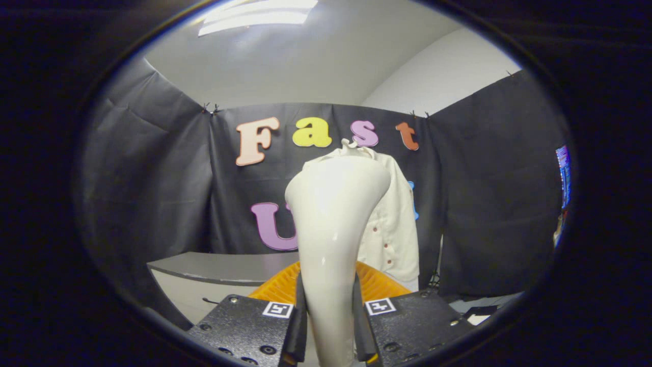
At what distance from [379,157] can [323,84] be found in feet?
6.677

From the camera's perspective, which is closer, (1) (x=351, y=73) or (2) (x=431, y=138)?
(2) (x=431, y=138)

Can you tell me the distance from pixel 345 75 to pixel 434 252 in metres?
2.566

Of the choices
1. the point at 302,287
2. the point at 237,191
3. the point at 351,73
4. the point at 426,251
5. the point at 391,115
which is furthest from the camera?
the point at 351,73

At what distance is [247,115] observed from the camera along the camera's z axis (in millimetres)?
875

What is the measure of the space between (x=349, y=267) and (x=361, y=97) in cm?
288.4

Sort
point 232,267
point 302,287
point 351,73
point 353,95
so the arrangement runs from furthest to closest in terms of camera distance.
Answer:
point 353,95 → point 351,73 → point 232,267 → point 302,287

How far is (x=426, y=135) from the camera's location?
47.53 inches

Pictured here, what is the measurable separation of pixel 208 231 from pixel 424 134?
1735 mm

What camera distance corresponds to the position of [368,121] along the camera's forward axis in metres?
1.100

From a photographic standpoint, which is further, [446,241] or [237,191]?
[446,241]

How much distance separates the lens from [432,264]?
993mm

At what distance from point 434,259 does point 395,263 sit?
32.07 inches

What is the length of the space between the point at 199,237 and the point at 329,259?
0.821 meters

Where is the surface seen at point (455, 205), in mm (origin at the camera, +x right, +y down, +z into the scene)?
(973, 135, 1006)

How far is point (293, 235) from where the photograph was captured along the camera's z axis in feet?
2.796

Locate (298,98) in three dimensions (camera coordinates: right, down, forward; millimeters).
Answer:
(-453, -1592, 2128)

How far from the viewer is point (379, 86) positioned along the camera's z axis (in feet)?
6.606

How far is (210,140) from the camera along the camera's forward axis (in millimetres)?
753

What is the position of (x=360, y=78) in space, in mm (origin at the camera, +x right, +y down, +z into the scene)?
(464, -1857, 1857)

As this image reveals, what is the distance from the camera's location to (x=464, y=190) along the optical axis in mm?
954

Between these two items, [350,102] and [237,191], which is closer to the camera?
[237,191]

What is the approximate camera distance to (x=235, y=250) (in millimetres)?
735
